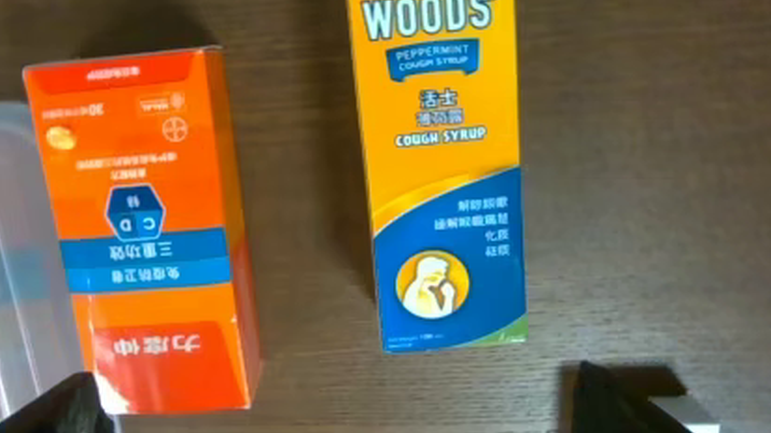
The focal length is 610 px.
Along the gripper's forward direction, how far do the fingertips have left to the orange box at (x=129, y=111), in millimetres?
138 mm
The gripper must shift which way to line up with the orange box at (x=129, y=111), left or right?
Left
